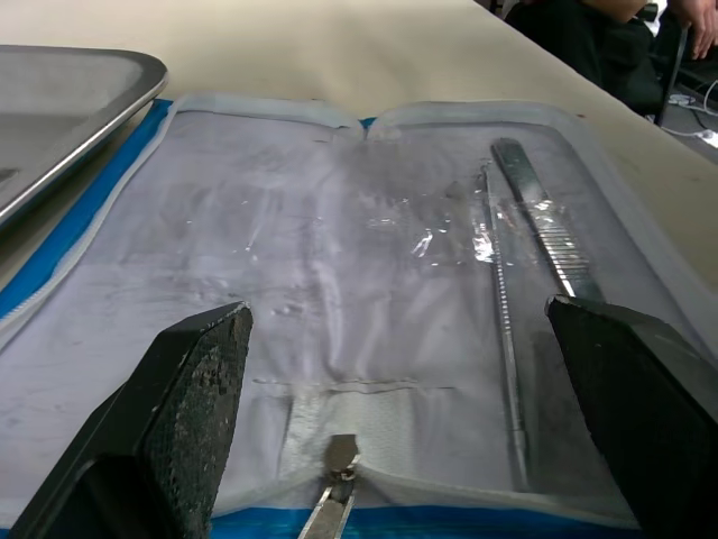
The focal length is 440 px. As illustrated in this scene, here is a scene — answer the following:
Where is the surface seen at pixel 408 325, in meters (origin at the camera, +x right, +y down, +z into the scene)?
(0.012, 0.013, 0.106)

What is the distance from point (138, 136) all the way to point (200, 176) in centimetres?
4.6

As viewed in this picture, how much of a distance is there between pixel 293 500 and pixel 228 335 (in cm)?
3.2

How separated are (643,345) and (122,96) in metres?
0.208

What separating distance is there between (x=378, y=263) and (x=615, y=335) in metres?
0.061

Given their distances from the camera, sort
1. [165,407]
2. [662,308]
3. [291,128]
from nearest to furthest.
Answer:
1. [165,407]
2. [662,308]
3. [291,128]

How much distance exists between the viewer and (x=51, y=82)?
215 mm

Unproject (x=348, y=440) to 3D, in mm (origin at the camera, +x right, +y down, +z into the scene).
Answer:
(-2, 33, 86)

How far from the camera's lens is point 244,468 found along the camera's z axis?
8.4 centimetres

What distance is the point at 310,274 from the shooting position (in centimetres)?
11.6

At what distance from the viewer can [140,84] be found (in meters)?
0.195

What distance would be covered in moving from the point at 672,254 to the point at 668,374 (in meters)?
0.067

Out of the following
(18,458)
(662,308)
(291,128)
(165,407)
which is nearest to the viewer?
(165,407)

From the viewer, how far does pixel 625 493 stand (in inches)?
2.73

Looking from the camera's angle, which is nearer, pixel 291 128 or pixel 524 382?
pixel 524 382

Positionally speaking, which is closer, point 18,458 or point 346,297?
point 18,458

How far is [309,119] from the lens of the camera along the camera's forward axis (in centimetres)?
17.9

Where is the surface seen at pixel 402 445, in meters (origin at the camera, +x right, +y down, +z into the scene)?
(0.008, 0.034, 0.086)

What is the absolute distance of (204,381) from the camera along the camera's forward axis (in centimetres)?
7.2

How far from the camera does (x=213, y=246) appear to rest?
12.4cm

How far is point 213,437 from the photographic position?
75mm

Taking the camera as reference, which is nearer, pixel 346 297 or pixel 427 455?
pixel 427 455
